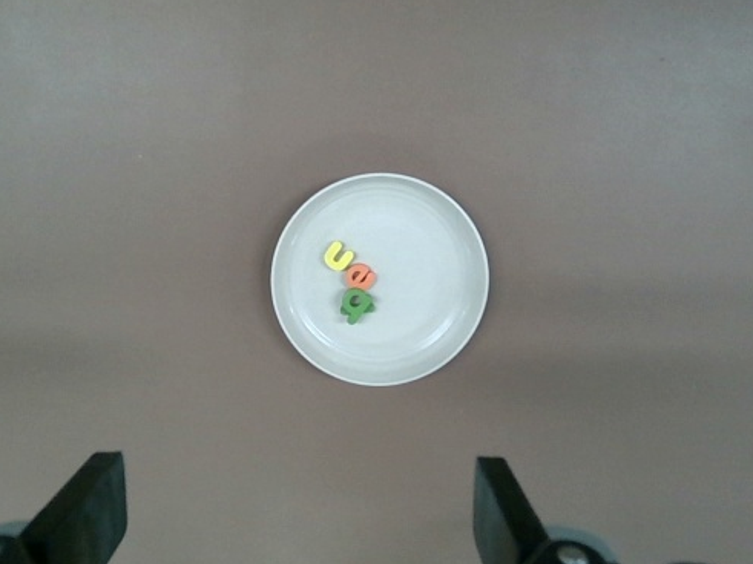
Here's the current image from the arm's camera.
How close are the fingertips to the beige plate at (431, 284), distance-wise, in meters? Just the number.
=> 0.407
